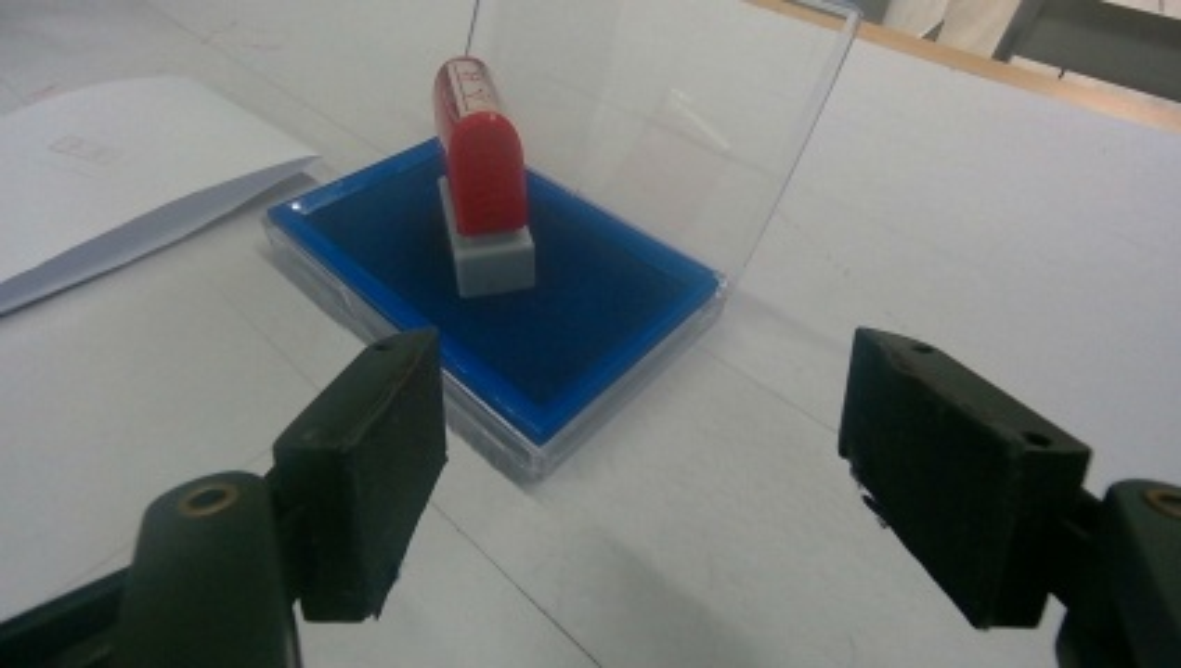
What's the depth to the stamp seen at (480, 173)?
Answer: The distance from the camera to the stamp seen at (480, 173) is 15.9cm.
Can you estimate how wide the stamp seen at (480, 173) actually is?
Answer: The estimated width of the stamp seen at (480, 173) is 2.3cm.
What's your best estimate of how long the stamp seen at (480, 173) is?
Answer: The longest measurement of the stamp seen at (480, 173) is around 6.8cm.
